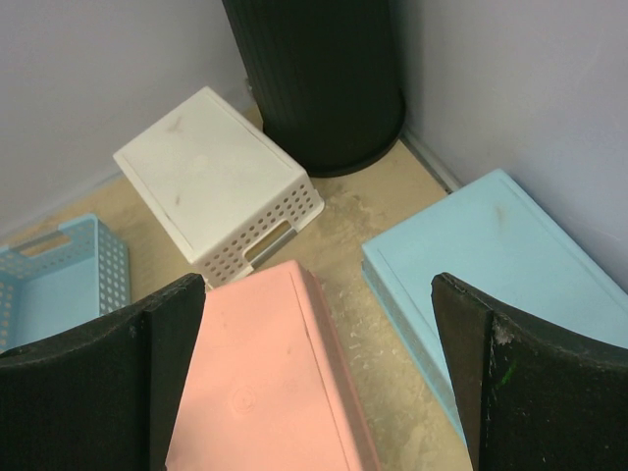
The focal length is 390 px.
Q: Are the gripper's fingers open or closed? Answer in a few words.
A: Open, with fingers apart
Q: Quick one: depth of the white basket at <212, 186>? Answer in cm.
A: The white basket at <212, 186> sits about 52.2cm away.
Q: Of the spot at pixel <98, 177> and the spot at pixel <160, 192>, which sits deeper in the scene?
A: The spot at pixel <98, 177>, I'd say.
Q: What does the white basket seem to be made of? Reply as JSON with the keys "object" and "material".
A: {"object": "white basket", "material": "plastic"}
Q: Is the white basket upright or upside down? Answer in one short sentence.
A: The white basket is upside down.
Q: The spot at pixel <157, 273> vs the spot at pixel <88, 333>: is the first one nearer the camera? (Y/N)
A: N
